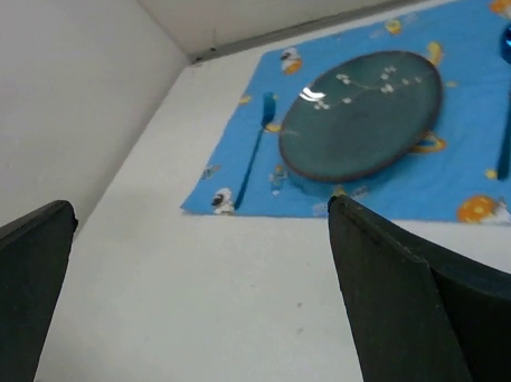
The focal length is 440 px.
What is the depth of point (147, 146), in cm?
90.8
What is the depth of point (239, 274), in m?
0.54
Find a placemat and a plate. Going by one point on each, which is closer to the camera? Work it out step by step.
Placemat: pixel (444, 180), depth ≈ 44.4 cm
Plate: pixel (352, 122), depth ≈ 56.9 cm
Compare the depths: 44.4 < 56.9
Answer: placemat
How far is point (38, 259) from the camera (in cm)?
12.1
